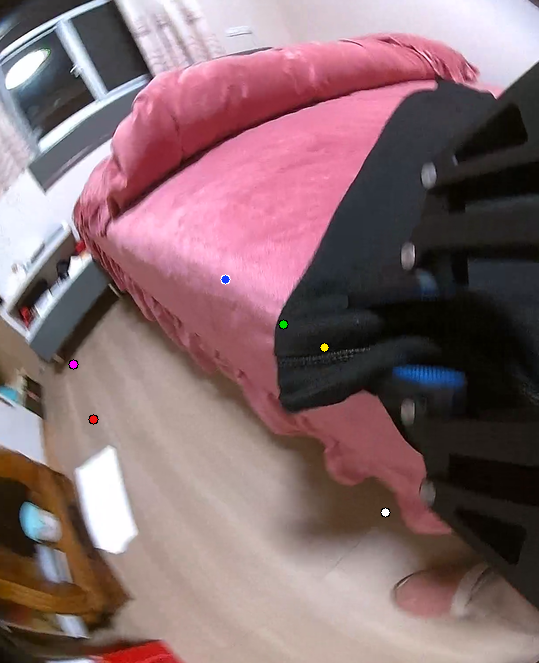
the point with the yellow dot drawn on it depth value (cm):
10.3
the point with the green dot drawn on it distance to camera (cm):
11.9
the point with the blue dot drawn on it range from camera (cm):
18.4
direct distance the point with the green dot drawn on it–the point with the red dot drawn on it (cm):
102.1
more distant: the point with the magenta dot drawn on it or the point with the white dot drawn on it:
point with the magenta dot drawn on it
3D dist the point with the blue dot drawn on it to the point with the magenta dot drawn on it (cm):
130.2
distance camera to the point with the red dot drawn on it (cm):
81.8
